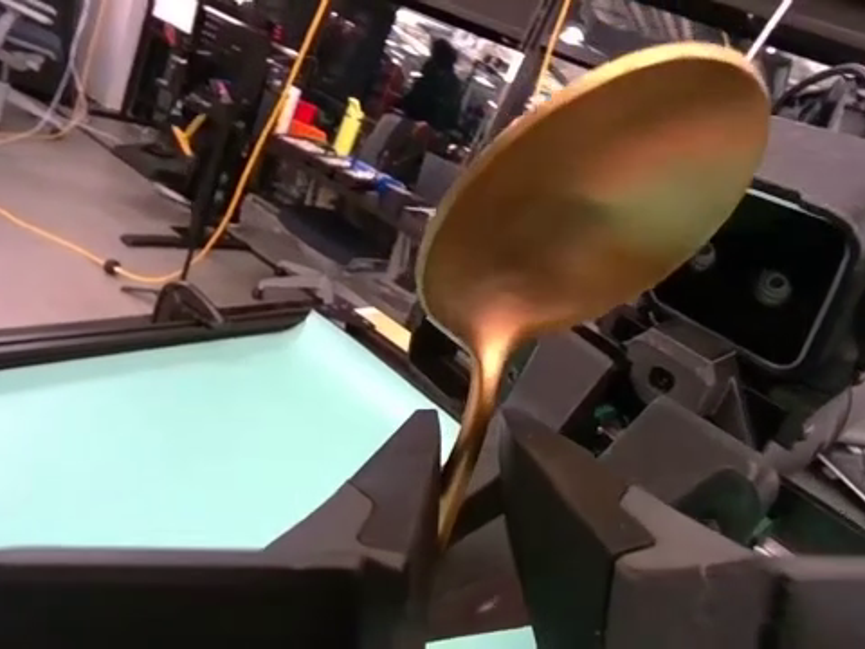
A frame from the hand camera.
measured fingertip distance to the gold-copper spoon @ (599, 199): 4.9 cm.
